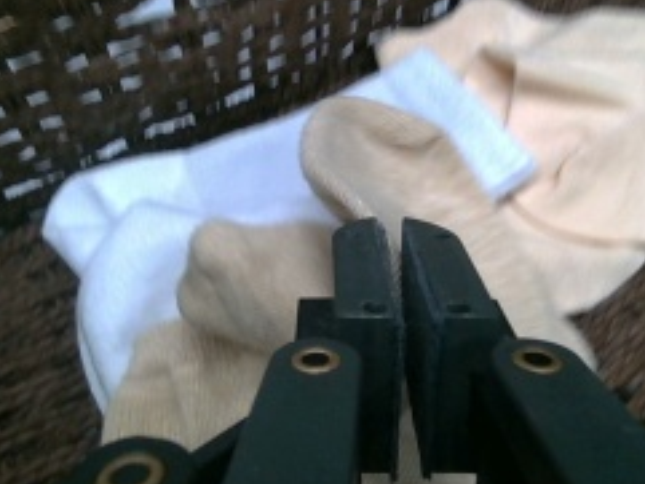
Query: What distance separates the beige sock near (x=231, y=303) from the camera? A rough figure will do.
Result: About 10 centimetres
Query: Tell me the distance from the viewpoint to the surface at (x=212, y=164). A rough figure will do.
Result: About 20 centimetres
Query: Say which is more distant from the camera: the surface at (x=303, y=356) or the surface at (x=92, y=367).
Result: The surface at (x=92, y=367)
